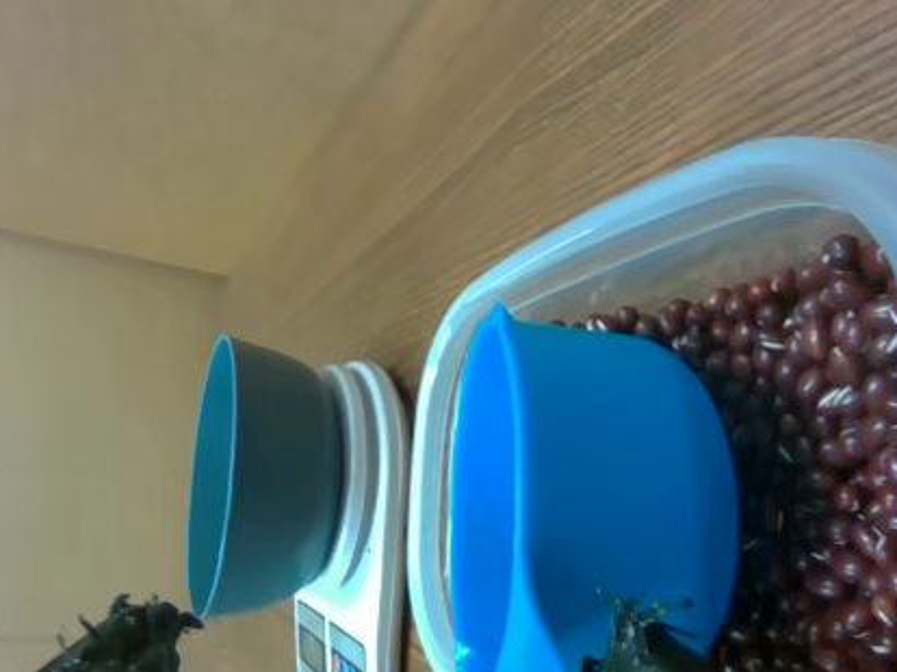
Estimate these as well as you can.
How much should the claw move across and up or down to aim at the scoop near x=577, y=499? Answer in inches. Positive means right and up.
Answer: [1.3, 0.0]
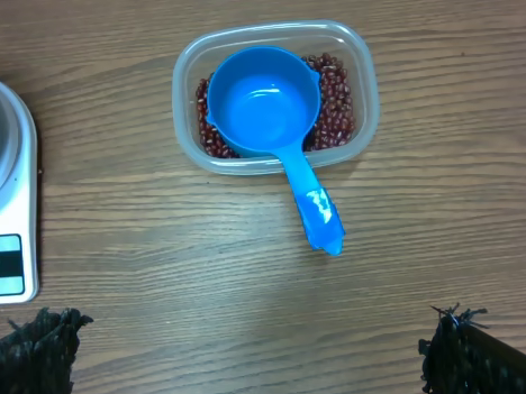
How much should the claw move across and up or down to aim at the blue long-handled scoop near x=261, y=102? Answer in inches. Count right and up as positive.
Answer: [0.1, 0.6]
